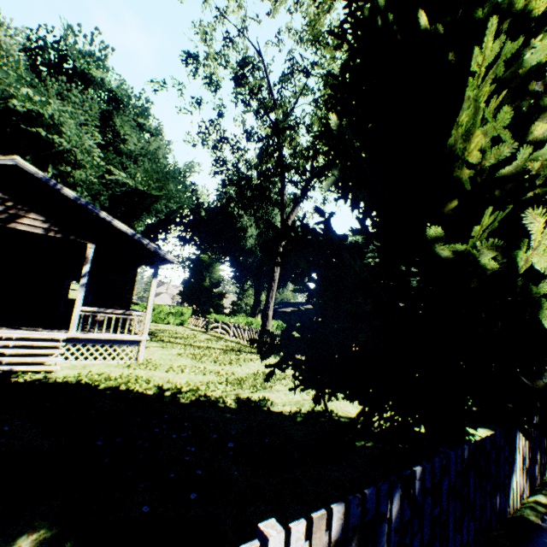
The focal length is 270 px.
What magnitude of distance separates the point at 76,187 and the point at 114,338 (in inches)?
667

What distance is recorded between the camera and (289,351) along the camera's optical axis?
341cm

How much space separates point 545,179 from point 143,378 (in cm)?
1079

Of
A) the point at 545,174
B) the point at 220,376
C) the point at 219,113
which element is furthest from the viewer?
the point at 219,113

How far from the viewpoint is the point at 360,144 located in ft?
18.1

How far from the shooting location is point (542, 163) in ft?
11.1

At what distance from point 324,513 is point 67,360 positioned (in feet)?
37.5

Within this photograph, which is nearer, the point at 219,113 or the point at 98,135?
the point at 219,113

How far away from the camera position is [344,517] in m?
3.72

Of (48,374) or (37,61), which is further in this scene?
(37,61)

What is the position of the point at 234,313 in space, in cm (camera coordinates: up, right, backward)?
(-920, -901, -6334)

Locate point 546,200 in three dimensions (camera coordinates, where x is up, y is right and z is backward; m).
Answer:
(0.93, 3.49, -3.49)

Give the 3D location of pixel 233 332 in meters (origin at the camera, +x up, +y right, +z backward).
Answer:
(-5.35, -3.58, -24.62)

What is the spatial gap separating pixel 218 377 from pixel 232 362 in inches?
129

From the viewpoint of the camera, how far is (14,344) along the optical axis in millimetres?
8656

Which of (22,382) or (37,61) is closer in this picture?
(22,382)

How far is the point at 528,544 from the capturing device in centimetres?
347

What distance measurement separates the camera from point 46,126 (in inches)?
749

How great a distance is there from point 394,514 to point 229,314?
6074 cm

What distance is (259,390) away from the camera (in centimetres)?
933

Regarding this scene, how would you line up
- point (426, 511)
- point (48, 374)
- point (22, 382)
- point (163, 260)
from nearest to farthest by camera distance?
point (426, 511) → point (22, 382) → point (48, 374) → point (163, 260)

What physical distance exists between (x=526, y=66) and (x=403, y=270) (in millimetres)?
53663

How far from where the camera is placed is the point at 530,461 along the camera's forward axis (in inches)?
191
